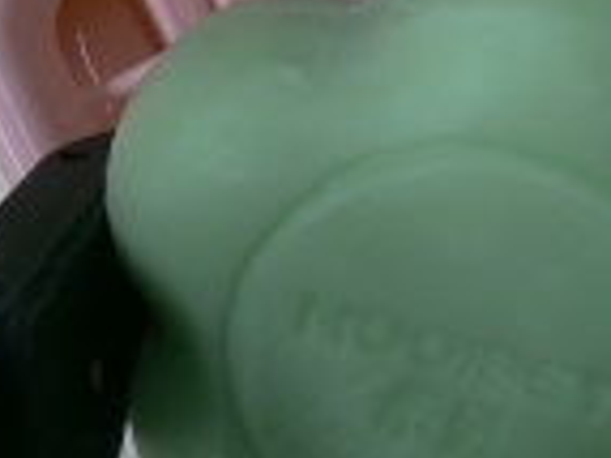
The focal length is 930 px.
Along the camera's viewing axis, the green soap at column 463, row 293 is 6.9 cm out.
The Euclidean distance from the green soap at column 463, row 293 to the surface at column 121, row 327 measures 3.2 cm.
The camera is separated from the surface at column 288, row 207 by 7.0 cm.
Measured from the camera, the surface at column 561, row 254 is 6.7 cm away.
